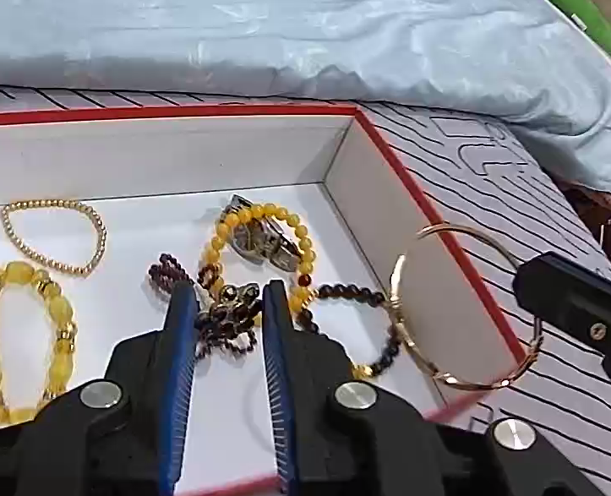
(1) What's the range from the camera to the red-rimmed white box at (422, 210), in metres? Round it.
Solution: 0.28 m
(2) What's the range from the camera to pixel (545, 351), in metres? Round it.
Solution: 0.32 m
(3) What's the range from the camera to pixel (43, 134), in metres? Round it.
Solution: 0.23 m
(4) What's the range from the camera to pixel (60, 89), in metres? Round it.
Solution: 0.32 m
(5) What's the range from the camera to pixel (487, 123), in metres? Round it.
Solution: 0.51 m
(6) What's the range from the camera to pixel (293, 429), in metres? Round it.
Solution: 0.08 m
(7) how far between the red-rimmed white box at (422, 210) and pixel (487, 123)
Give it in metres. Round it.
Solution: 0.29 m
